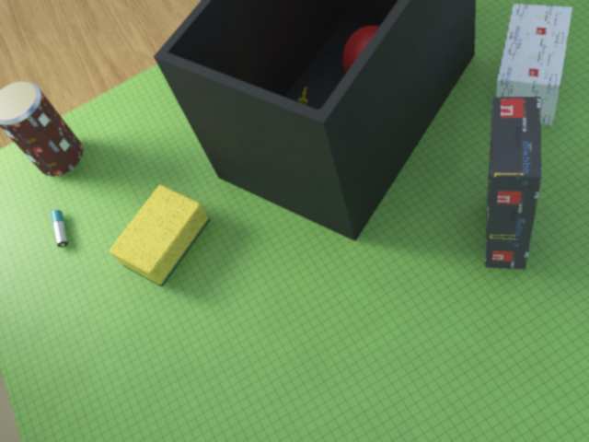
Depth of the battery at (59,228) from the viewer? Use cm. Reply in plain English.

The battery at (59,228) sits about 87.7 centimetres away.

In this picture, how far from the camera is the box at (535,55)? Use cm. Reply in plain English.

The camera is 78.8 centimetres from the box at (535,55).

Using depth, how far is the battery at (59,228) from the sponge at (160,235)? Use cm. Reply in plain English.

Looks like 15.3 centimetres.

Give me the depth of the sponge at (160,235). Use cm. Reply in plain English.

Around 81.1 centimetres.

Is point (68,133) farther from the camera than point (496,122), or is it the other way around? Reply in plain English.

That's point (68,133).

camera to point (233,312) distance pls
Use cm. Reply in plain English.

Somewhere near 78.6 centimetres.

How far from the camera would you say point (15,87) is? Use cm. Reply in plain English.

Around 86.1 centimetres.

